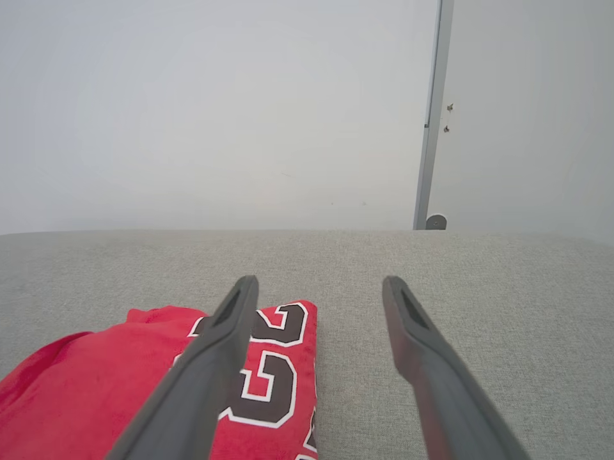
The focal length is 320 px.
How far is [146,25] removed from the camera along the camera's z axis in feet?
1.758

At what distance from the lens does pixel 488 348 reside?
245mm

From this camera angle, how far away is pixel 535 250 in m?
0.369

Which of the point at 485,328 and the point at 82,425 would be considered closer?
the point at 82,425

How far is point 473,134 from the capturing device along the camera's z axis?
1.925 ft

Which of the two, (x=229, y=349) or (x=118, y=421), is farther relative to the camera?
(x=118, y=421)

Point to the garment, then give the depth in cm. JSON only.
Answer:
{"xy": [99, 377], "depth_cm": 20.5}

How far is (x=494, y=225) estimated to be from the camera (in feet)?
2.163

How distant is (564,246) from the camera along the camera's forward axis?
0.376m

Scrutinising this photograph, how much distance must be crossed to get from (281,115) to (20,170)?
1.997ft

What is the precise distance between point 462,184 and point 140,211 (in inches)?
27.17

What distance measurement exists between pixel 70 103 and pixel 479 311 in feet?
2.514

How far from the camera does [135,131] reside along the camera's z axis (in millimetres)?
626

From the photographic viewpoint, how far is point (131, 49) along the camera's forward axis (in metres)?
0.557

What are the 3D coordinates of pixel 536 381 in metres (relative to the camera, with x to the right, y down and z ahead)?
(0.172, 0.112, 0.217)

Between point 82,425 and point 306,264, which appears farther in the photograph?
point 306,264

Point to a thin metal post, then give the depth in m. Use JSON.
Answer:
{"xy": [432, 121], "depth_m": 0.568}

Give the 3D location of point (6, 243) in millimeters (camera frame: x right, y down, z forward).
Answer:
(-507, 22, 526)

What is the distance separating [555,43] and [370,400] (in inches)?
24.80
